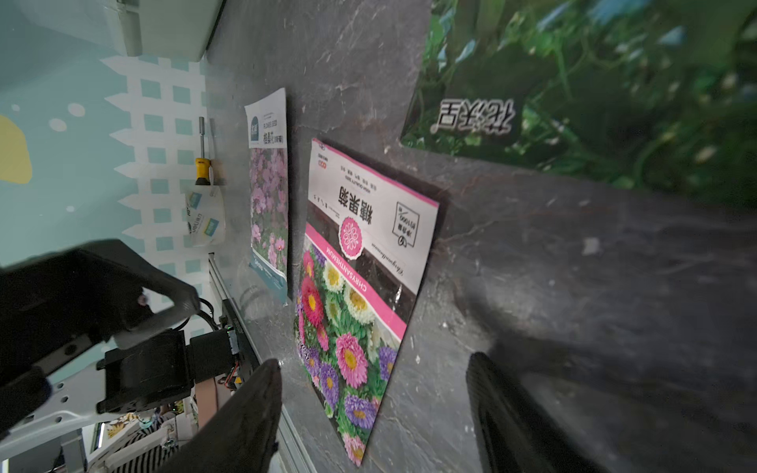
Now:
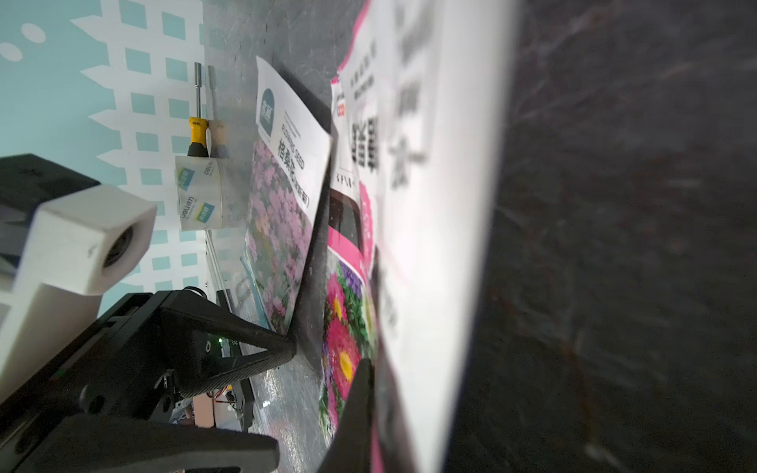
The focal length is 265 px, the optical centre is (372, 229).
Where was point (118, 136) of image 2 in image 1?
[136, 183]
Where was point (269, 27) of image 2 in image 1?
[256, 64]
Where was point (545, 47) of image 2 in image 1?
[352, 22]
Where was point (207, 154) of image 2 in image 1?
[210, 184]
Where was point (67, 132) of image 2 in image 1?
[95, 183]
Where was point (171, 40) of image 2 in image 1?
[179, 104]
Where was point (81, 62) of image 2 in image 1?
[109, 128]
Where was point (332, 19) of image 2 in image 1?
[288, 44]
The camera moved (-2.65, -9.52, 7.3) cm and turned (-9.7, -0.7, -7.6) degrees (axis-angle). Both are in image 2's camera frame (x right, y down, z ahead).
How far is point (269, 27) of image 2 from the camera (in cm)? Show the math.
Same point in image 1: (256, 64)
Lens distortion: small, but non-square pixels can throw off triangulation
Depth ≈ 16.7 cm
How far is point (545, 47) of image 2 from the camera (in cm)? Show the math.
Same point in image 1: (352, 22)
Lens distortion: small, but non-square pixels can throw off triangulation
Depth ≈ 5.0 cm
